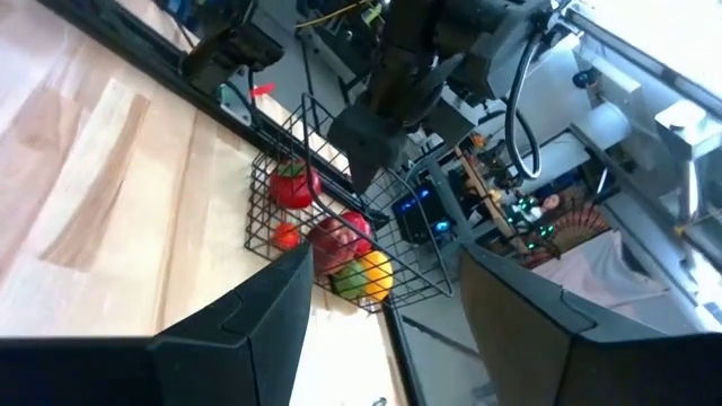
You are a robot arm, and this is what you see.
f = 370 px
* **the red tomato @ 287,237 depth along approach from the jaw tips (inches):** 13
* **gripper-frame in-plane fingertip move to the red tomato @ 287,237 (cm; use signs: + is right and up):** [-11, -16]
